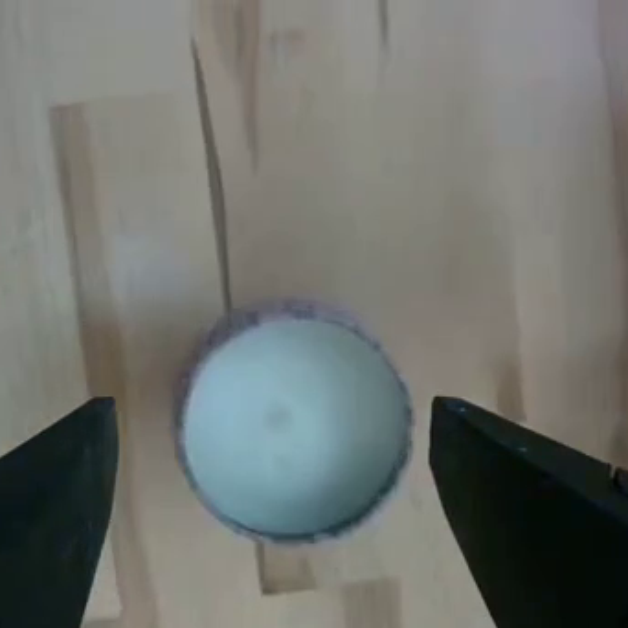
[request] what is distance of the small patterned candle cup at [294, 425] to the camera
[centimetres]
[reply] 15.2cm
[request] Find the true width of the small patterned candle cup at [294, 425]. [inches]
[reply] 2.3in
